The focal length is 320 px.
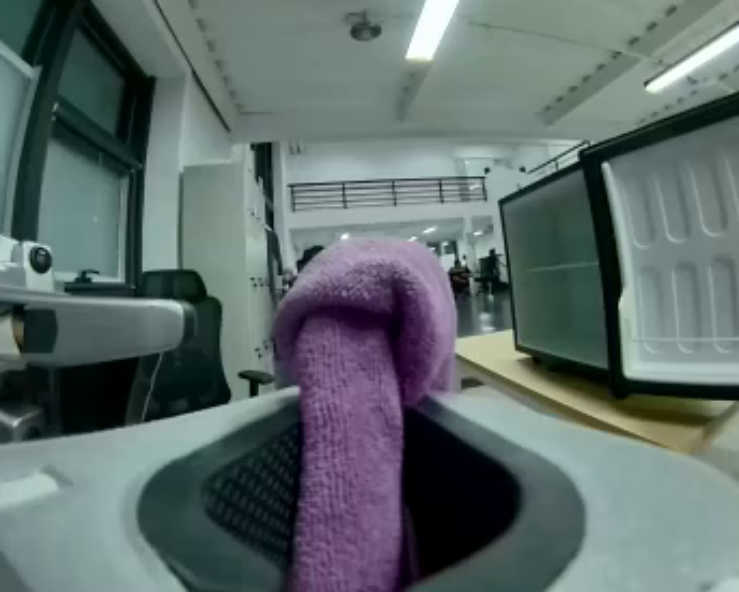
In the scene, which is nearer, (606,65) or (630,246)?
(630,246)

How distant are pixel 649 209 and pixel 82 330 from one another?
66.6cm

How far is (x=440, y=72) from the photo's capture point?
8.084ft

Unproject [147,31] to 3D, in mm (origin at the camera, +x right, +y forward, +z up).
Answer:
(-1314, 1263, 1461)

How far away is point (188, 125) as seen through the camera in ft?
6.12

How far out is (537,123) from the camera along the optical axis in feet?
11.12

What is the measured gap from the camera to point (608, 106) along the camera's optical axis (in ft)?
9.46

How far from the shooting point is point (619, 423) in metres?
0.45

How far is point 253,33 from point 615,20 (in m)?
2.90

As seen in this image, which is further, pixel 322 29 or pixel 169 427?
pixel 322 29

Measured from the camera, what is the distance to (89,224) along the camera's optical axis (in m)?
1.41

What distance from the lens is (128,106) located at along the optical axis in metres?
1.66

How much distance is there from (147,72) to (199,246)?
1318mm

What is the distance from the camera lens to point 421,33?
1536 mm

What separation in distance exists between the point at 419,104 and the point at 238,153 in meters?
2.13

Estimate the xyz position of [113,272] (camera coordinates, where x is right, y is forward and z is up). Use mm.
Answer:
(-1503, 1635, 80)

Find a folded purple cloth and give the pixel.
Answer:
(345,470)

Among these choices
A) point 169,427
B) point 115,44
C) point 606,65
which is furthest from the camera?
point 606,65

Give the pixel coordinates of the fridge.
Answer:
(690, 244)
